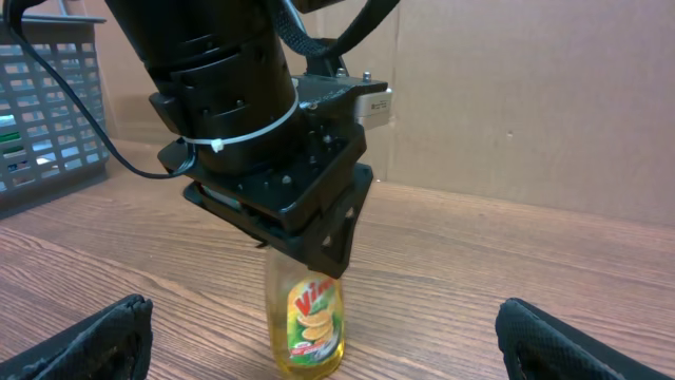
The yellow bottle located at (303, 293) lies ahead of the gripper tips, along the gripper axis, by 111 mm.
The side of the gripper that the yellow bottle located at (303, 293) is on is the left.
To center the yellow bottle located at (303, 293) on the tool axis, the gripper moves 22 mm to the left and 91 mm down.
